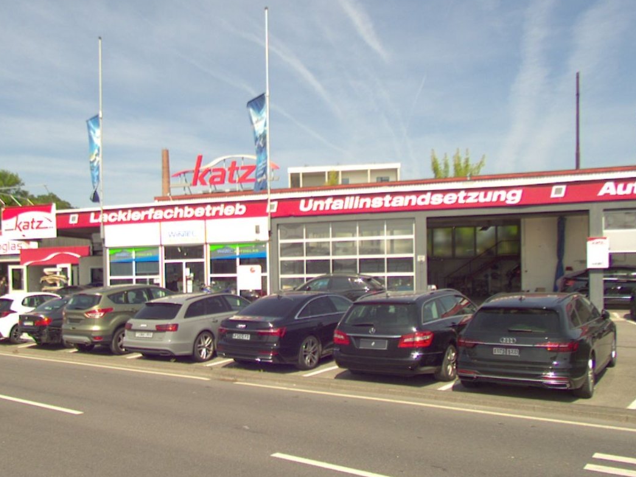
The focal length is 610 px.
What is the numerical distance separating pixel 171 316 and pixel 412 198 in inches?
515

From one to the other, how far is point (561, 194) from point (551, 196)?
0.30 metres

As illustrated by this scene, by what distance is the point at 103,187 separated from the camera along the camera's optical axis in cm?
2607

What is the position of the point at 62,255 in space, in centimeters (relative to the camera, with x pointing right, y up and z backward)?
(-1543, -89, -3486)

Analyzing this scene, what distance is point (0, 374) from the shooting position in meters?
10.5

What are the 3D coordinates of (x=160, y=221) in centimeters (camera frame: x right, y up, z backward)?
(-670, 73, -2533)

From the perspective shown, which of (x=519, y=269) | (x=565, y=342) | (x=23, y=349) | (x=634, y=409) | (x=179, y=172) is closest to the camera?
(x=634, y=409)

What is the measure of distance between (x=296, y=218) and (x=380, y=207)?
10.6 feet

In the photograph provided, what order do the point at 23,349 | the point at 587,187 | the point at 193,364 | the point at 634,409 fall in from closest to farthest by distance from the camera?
the point at 634,409, the point at 193,364, the point at 23,349, the point at 587,187

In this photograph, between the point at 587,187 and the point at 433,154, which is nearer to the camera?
the point at 587,187

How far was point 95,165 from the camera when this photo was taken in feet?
86.7

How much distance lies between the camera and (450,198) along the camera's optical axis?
77.1ft

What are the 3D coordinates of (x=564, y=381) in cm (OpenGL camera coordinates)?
(322, -188, -867)

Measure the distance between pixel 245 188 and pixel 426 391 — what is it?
23.3m

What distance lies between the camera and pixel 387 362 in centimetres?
1001

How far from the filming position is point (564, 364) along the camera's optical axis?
28.6ft

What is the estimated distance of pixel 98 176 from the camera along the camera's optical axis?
26.1 m

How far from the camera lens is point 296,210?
24.4 meters

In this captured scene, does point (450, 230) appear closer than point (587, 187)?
No

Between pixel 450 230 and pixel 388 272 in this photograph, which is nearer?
pixel 388 272

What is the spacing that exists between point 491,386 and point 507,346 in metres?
0.72

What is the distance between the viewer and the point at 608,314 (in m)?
10.8

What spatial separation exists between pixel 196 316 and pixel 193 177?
765 inches
